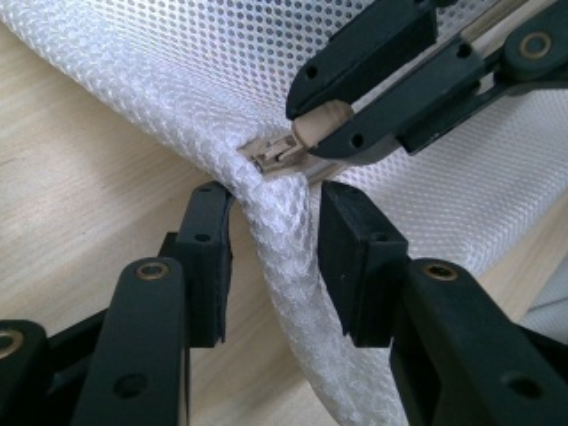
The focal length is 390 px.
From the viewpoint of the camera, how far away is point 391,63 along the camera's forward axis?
9.5cm

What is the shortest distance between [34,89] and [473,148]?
0.192m

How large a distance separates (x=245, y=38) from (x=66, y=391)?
14.4 centimetres

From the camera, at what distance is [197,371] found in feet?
0.428

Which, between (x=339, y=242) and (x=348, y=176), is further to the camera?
(x=348, y=176)

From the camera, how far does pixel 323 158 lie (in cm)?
9.5

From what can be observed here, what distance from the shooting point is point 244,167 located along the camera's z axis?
9.1cm

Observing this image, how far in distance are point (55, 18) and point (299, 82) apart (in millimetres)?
90

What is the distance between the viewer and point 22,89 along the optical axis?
5.63 inches

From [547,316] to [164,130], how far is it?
30.2 centimetres

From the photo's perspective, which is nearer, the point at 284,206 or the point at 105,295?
the point at 284,206

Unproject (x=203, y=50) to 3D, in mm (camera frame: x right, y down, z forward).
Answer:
(-34, -69, 160)

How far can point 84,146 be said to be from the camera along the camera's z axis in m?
0.144

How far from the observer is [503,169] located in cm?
18.6

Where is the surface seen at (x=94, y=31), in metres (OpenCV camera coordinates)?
(-0.062, -0.060, 0.120)

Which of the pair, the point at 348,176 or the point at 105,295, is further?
the point at 348,176

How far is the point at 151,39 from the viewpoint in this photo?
15.6 centimetres
